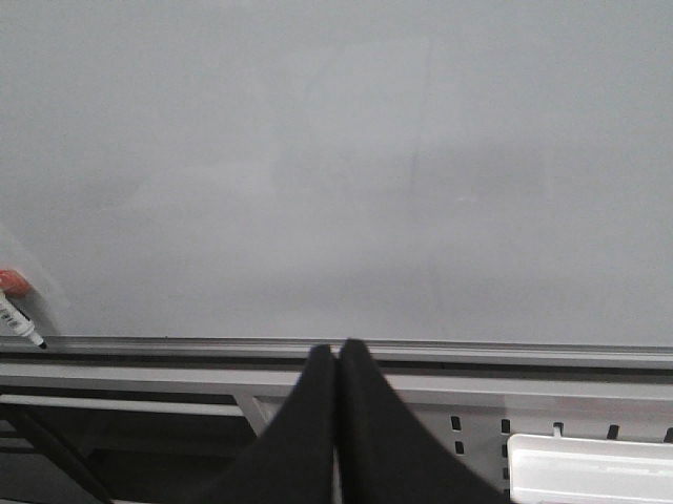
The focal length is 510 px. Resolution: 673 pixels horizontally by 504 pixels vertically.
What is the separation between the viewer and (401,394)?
0.40m

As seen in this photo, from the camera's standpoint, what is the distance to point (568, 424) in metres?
0.41

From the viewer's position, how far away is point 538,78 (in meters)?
0.23

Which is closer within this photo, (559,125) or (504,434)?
(559,125)

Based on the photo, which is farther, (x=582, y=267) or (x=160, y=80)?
(x=582, y=267)

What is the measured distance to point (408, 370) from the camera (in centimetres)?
39.6

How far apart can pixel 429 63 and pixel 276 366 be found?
0.29 m

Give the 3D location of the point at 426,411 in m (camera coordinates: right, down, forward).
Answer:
(0.071, 0.142, 0.431)

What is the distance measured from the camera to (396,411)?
83mm

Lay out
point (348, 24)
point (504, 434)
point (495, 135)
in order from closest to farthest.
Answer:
point (348, 24)
point (495, 135)
point (504, 434)

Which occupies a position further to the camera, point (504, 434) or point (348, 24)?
point (504, 434)

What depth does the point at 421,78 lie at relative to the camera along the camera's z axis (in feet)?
0.77

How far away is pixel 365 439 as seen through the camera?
0.07 m

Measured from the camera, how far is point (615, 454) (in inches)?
15.79

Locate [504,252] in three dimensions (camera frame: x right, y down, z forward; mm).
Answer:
(94, 7, 296)

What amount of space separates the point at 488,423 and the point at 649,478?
119mm

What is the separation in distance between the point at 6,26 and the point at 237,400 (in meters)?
0.33

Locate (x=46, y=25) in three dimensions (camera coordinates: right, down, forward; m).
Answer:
(-0.143, -0.105, 0.252)

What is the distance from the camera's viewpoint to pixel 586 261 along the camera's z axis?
0.29 meters

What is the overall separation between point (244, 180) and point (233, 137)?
28 mm

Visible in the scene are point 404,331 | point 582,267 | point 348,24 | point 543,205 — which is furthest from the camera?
point 404,331

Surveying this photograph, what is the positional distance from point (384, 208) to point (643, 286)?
0.503 ft

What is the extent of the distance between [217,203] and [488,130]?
0.527ft
